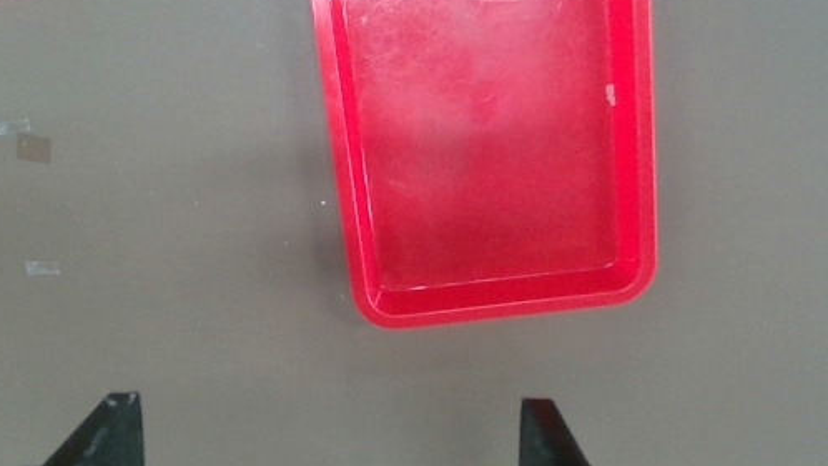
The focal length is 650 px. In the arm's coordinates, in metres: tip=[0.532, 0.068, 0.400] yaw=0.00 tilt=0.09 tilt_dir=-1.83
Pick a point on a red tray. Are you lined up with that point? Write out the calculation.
Red tray: at (484, 40)
Where the gripper would land: (373, 153)
Error right in the image ≈ 0.094 m
Error up in the image ≈ 0.095 m
Image right, in the arm's axes = (cos(yaw), sin(yaw)) = (cos(0.00), sin(0.00)) = (1.000, 0.000)
Image up, in the arm's axes = (-sin(yaw), cos(yaw)) = (0.000, 1.000)
Move = error right × image right + error up × image up = 0.094 × (1.000, 0.000) + 0.095 × (0.000, 1.000) = (0.094, 0.095) m
Goal = tip + move = (0.532, 0.068) + (0.094, 0.095) = (0.626, 0.163) m
Length of the move = √(0.094² + 0.095²) = 0.134 m
Lined up (within 0.02 m)? 0.134 ≥ 0.02, so no
